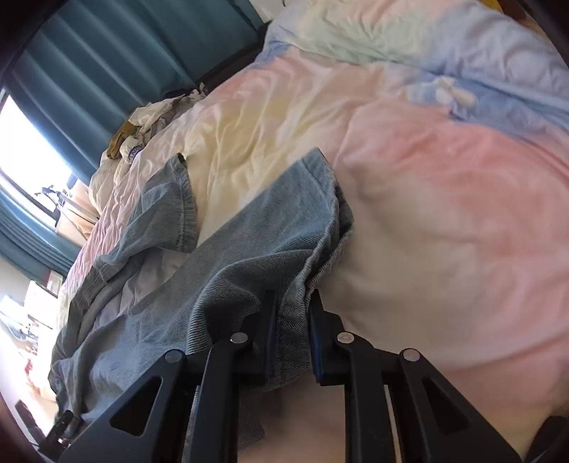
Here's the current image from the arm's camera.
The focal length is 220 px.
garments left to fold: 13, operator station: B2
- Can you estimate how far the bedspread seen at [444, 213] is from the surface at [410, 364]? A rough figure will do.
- About 4 in.
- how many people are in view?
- None
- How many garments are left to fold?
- There are 13 garments left to fold.
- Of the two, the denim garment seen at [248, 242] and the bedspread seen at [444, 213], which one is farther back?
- The denim garment.
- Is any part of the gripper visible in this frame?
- Yes, its black fingers are visible at the bottom edge.
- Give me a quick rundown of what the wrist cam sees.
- A rumpled grey-blue denim garment is lying on a pastel pink, yellow and blue bedspread, with black gripper fingers reaching in from the bottom edge. Curtains and a bright window are in the background at the upper left, and the view is tilted.
